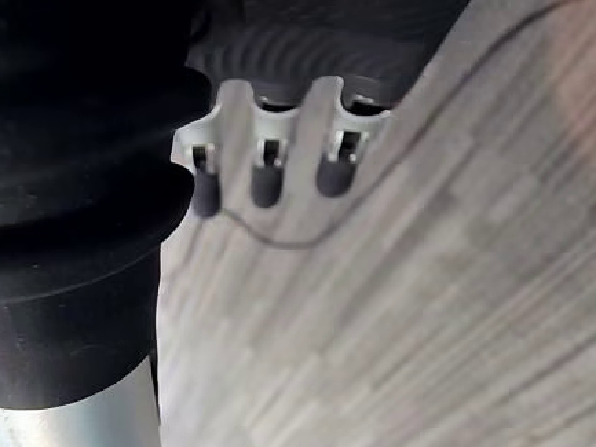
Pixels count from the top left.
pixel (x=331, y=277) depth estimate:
0.81 m
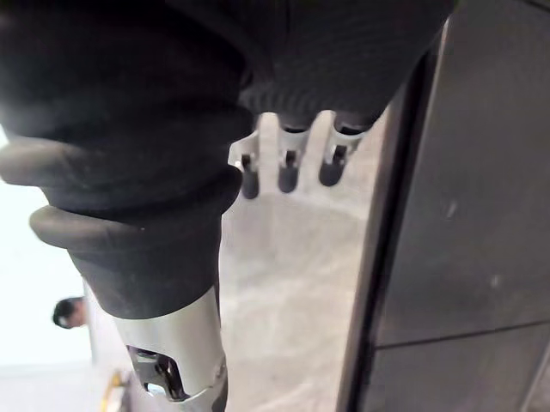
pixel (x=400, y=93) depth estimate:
0.23 m
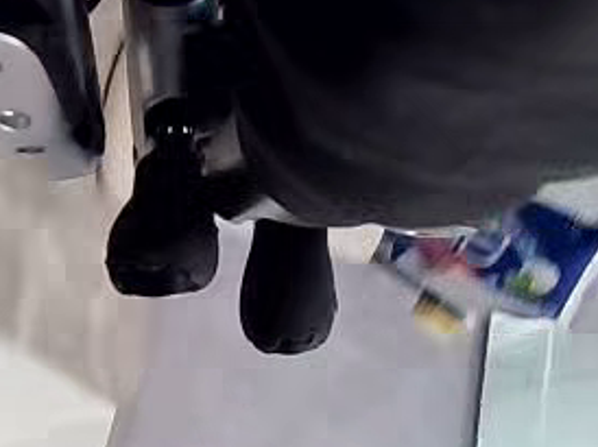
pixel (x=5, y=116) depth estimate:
0.11 m
